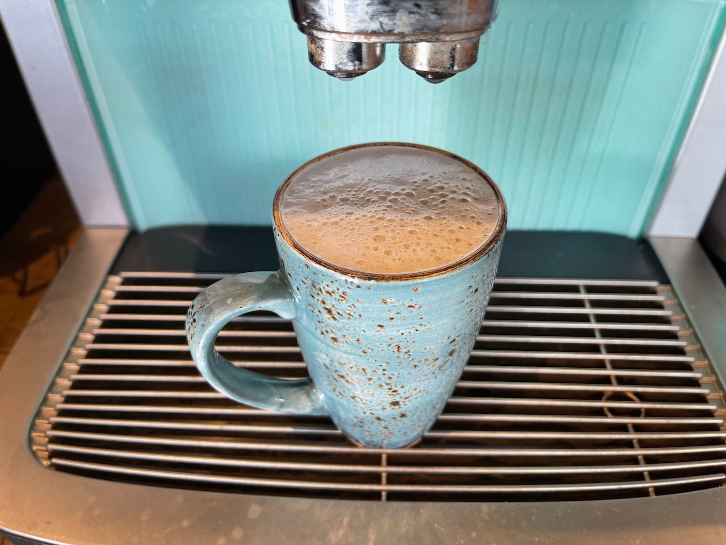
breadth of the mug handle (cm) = 5
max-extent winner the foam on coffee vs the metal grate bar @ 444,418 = metal grate bar
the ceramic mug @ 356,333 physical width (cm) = 12
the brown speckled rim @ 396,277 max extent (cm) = 9
